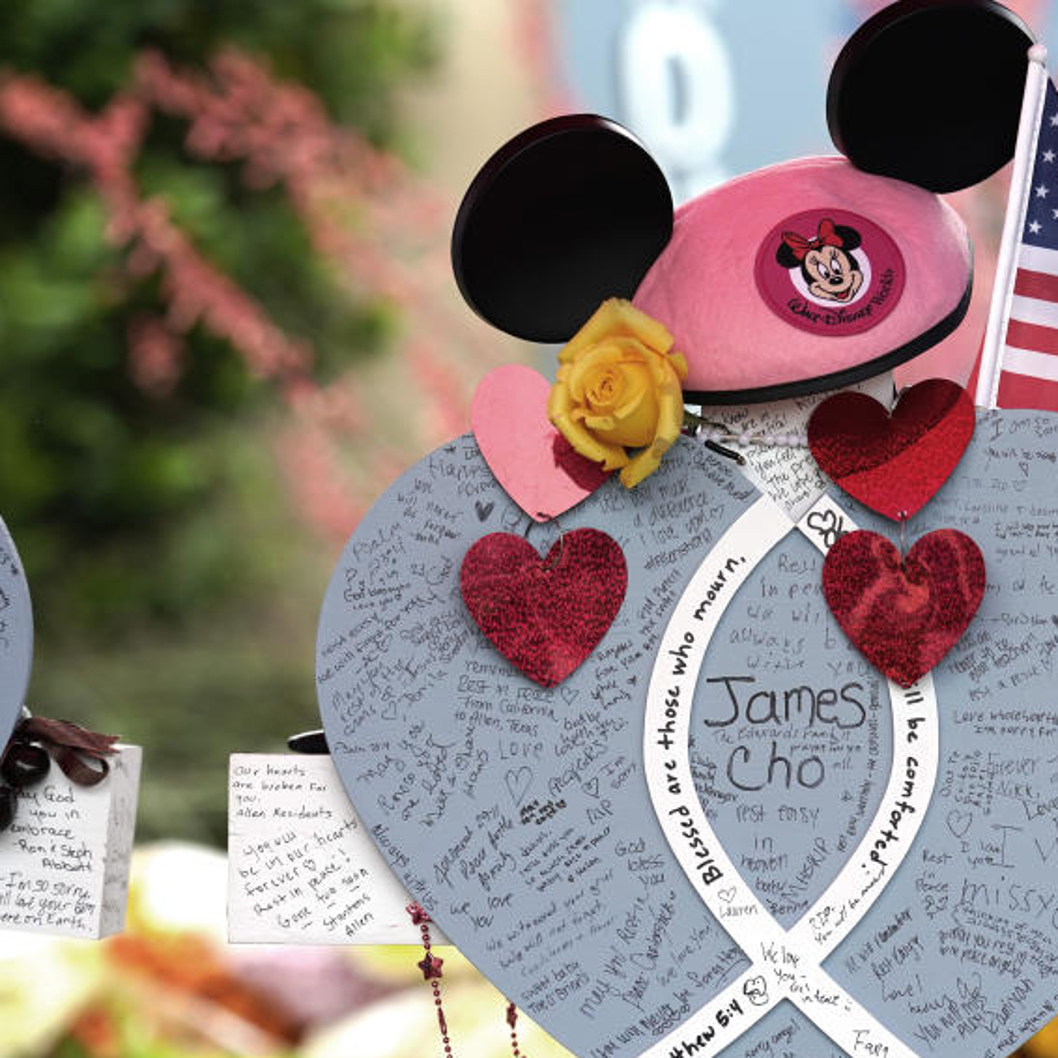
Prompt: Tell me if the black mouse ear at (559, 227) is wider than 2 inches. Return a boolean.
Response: true

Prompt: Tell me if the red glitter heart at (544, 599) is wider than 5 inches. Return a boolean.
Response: false

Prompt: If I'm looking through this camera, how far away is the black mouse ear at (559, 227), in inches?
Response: 55.7 inches

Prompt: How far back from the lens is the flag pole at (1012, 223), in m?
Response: 1.454 meters

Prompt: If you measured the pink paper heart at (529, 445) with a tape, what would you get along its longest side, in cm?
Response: 7.8 centimeters

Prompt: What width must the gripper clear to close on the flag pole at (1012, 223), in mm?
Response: 8 millimeters

